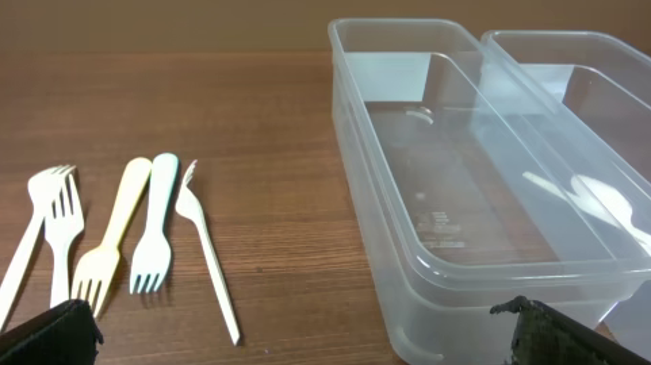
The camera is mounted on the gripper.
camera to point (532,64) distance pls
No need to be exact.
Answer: around 44 cm
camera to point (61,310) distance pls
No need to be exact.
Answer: around 8 cm
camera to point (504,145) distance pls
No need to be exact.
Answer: around 38 cm
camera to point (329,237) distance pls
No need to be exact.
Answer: around 33 cm
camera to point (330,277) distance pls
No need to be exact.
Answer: around 30 cm
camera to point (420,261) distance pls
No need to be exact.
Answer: around 19 cm
